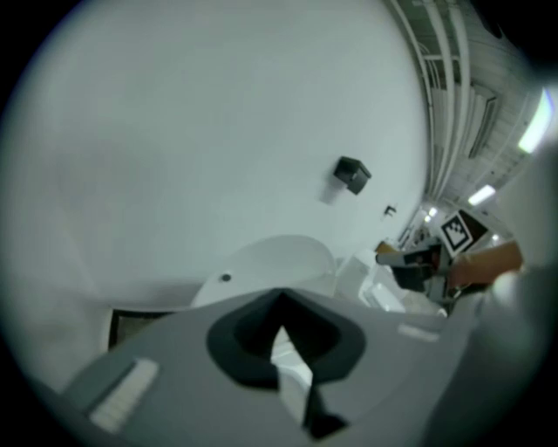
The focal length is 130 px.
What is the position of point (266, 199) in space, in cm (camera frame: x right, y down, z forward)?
(-5.2, -9.1, 48.4)

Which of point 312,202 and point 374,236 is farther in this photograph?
point 374,236

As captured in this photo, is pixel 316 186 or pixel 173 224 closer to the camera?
pixel 173 224

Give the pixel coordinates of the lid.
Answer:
(261, 266)

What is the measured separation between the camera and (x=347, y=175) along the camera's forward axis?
1.715 feet

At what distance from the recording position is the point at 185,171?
0.306 metres

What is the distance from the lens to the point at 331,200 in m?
0.667

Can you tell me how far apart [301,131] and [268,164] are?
0.169 metres

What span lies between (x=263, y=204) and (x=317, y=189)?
0.871 ft

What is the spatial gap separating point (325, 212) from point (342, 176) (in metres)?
0.217

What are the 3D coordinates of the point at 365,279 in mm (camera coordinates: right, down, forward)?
(613, 403, 804)

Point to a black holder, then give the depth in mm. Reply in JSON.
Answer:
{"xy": [351, 173], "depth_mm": 504}

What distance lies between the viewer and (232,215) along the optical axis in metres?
0.451

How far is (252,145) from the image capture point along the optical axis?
1.180ft

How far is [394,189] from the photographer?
42.61 inches

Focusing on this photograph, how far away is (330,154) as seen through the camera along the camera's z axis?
0.512m

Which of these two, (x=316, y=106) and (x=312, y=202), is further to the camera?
(x=312, y=202)

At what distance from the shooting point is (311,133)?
42.0 cm

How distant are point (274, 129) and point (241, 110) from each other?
0.116 metres
